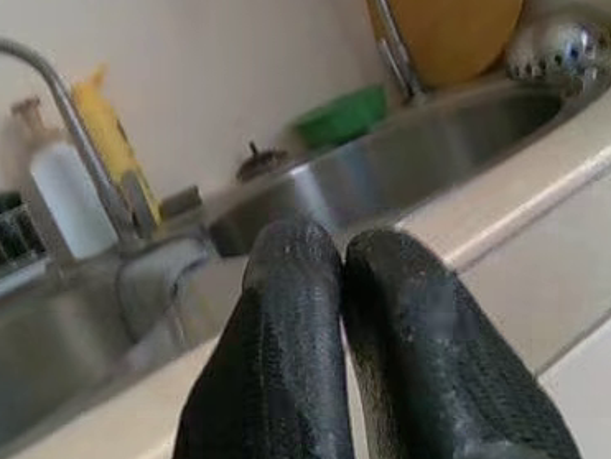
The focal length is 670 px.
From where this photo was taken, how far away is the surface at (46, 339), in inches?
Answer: around 26.7 in
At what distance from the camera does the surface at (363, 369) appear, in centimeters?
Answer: around 8.4 cm
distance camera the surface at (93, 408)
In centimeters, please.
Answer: around 33.1 cm
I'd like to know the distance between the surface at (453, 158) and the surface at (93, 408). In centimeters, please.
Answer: around 57.1 cm
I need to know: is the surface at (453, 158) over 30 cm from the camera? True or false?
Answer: true
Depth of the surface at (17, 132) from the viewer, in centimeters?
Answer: around 77.6 cm
